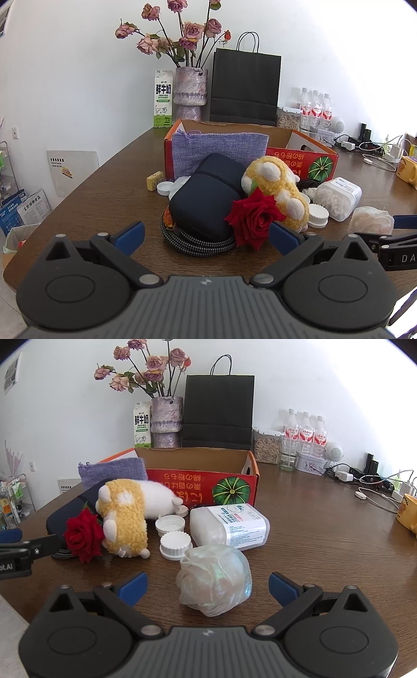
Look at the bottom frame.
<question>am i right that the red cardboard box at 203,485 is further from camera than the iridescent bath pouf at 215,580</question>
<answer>yep</answer>
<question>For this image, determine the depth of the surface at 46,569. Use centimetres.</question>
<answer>The depth is 18.8 centimetres.</answer>
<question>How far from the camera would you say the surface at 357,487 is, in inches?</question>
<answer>About 21.2 inches from the camera.</answer>
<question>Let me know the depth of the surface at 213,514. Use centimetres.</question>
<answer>Maybe 22.9 centimetres.</answer>
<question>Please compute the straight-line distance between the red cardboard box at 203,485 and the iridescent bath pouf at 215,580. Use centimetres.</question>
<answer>It's about 19.3 centimetres.</answer>
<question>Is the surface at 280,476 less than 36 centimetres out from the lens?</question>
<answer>nope</answer>
